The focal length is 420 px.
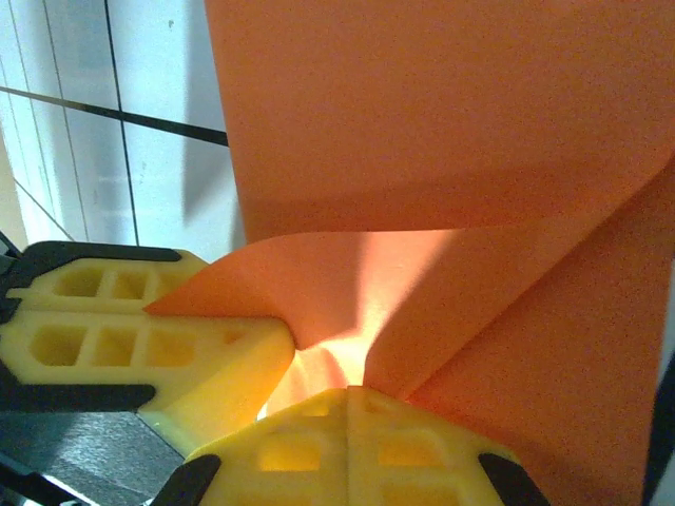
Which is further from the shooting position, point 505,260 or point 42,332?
point 42,332

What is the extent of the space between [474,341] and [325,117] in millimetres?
53

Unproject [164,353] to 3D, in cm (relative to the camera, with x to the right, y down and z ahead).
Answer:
(-4.1, 2.3, 9.7)

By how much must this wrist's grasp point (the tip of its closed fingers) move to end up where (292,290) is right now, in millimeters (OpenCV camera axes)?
(-13, -26, 8)

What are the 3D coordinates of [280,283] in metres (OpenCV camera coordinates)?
(-0.014, 0.006, 0.103)

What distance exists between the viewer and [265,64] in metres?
0.096

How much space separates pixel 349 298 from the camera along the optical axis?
0.294 feet

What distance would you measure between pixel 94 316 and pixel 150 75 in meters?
0.094

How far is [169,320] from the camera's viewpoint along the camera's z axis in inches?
3.95

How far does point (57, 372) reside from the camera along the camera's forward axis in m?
0.085

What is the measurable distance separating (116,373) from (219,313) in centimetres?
2.6

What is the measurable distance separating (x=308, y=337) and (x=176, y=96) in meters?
0.091

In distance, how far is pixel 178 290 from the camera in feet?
0.324

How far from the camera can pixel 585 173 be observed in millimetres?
54

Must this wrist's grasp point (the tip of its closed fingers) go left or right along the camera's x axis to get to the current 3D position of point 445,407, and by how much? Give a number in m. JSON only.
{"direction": "right", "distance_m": 0.019}

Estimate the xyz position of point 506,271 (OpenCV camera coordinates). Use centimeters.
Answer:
(2.6, 0.2, 6.4)

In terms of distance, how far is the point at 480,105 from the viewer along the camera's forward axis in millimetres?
63

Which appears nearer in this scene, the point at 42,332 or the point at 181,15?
the point at 42,332

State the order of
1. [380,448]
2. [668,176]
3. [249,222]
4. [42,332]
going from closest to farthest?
1. [668,176]
2. [380,448]
3. [42,332]
4. [249,222]

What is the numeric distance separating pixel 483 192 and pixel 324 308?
4.6cm

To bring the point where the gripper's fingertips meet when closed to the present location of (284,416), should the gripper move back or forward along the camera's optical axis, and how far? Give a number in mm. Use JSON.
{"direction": "back", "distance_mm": 17}

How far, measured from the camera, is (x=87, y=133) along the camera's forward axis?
222 mm

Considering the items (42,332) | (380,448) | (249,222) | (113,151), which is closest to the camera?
(380,448)

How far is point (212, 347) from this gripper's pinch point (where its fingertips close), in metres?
0.034

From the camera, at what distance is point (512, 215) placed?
0.063 m

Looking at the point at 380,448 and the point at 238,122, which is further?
the point at 238,122

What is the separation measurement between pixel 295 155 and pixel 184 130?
60 millimetres
